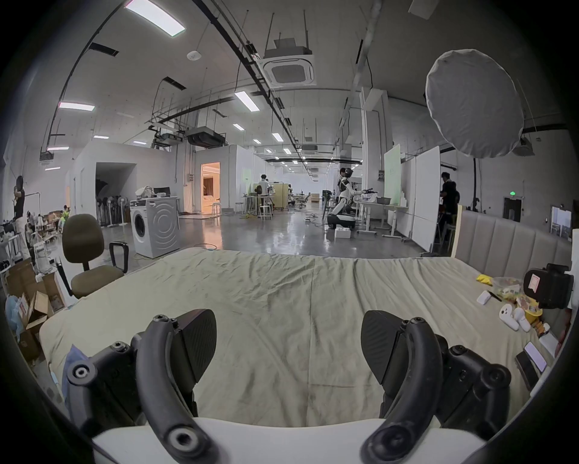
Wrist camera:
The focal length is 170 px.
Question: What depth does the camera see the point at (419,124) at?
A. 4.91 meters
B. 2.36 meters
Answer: A.

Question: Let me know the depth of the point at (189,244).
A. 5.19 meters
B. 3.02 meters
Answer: B.

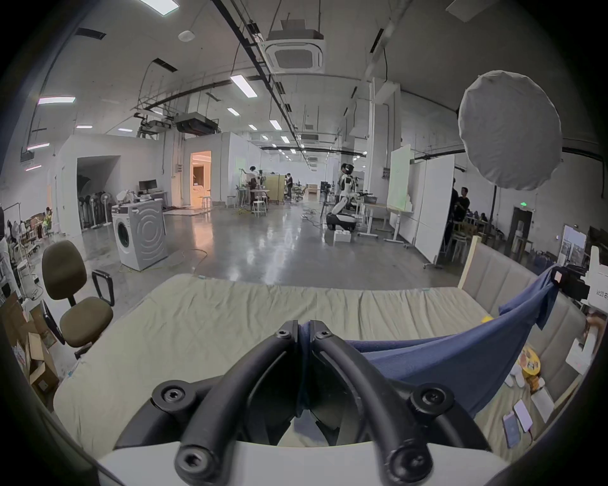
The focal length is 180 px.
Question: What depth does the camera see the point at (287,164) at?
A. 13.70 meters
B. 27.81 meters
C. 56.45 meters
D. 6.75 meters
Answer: D.

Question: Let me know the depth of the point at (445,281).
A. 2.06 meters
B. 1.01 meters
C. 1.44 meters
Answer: A.

